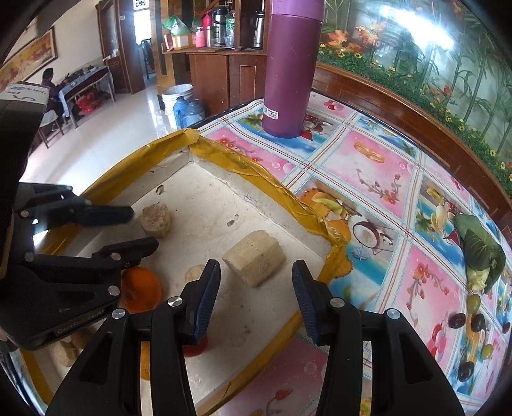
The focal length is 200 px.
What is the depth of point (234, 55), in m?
0.91
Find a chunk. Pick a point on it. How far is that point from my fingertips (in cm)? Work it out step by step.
Where the fingertips would meet: pixel (256, 267), depth: about 12.9 cm
Chunk: pixel (256, 256), depth: about 12.5 cm
Forward = object depth - fingertip depth = 12.5 - 12.9 = -0.4 cm
Right of the fingertips: about 0.0 cm
Down from the fingertips: about -0.9 cm
Distance = sqrt(forward^2 + right^2 + down^2) = sqrt((-0.4)^2 + 0.0^2 + (-0.9)^2) = 1.0 cm
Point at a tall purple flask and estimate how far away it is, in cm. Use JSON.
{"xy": [288, 52], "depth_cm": 16.9}
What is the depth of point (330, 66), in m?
0.78
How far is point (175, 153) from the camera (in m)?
0.18
